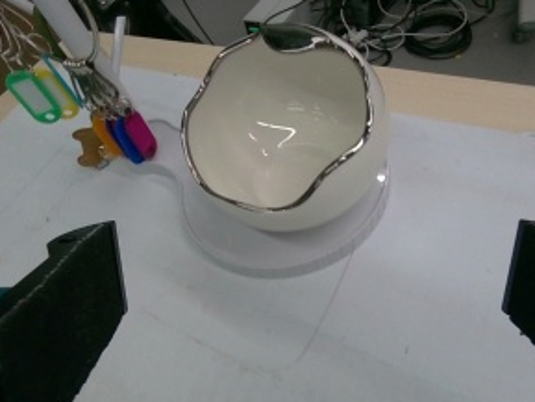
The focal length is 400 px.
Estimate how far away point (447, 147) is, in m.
0.314
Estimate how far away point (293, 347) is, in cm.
25.7
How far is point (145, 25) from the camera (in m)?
1.315
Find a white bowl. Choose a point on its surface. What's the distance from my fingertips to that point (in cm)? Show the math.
Where the fingertips would meet: pixel (301, 243), depth: about 11.2 cm
White bowl: pixel (286, 134), depth: about 31.3 cm
Forward = object depth - fingertip depth = 31.3 - 11.2 = 20.1 cm
Right of the fingertips: about 0.4 cm
Down from the fingertips: about -7.3 cm
Total distance = sqrt(forward^2 + right^2 + down^2) = sqrt(20.1^2 + 0.4^2 + (-7.3)^2) = 21.4 cm
